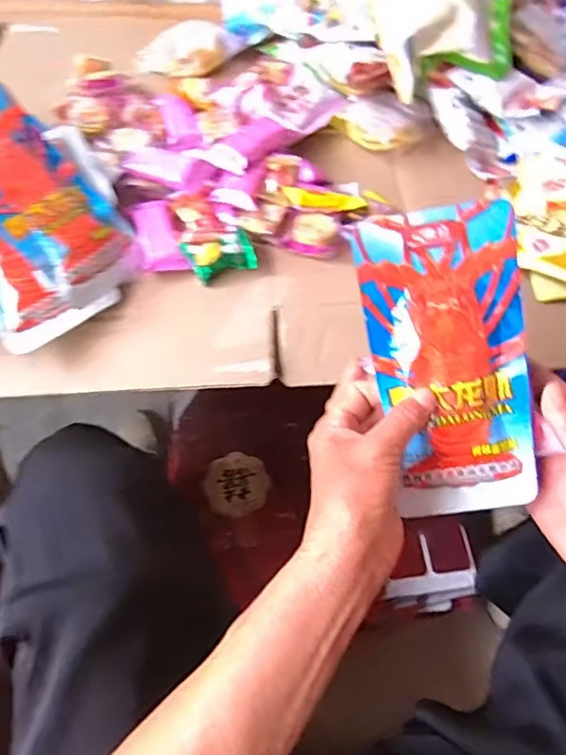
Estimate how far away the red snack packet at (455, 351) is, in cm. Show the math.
Opposite edges: (429, 208), (469, 513)
True size ≈ 19.9 cm
Size in pixels = √((469 − 429)² + (513 − 208)²) = 308 px
Focal length ≈ 550 px
Depth = focal length × true size / size in pixels = 550 × 19.9 / 308 = 35.5 cm
